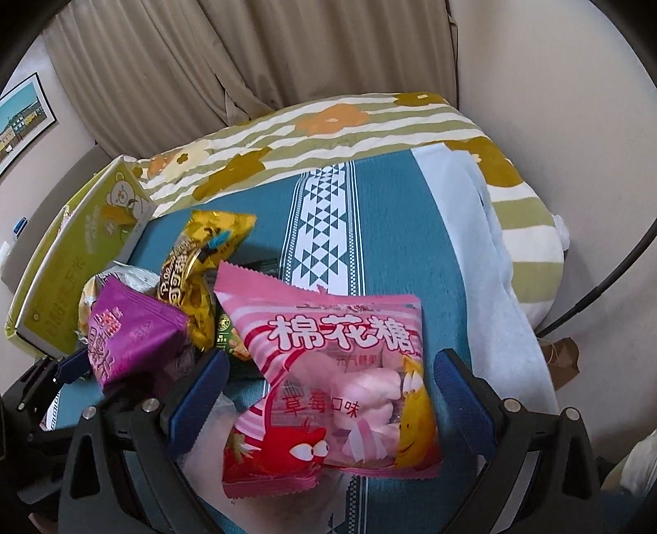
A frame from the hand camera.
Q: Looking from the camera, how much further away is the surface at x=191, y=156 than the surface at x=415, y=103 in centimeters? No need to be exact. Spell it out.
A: Fourteen centimetres
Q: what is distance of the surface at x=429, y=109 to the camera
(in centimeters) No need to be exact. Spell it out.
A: Sixty-eight centimetres
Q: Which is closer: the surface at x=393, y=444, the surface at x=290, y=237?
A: The surface at x=393, y=444
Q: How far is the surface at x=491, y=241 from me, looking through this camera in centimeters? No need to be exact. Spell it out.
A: Twelve centimetres
